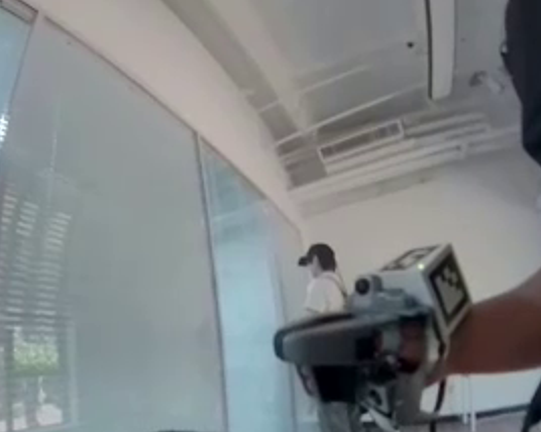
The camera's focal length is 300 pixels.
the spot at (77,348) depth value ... 0.6 meters
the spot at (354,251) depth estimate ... 3.4 meters
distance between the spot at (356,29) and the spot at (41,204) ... 2.7 meters
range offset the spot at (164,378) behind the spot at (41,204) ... 0.2 meters
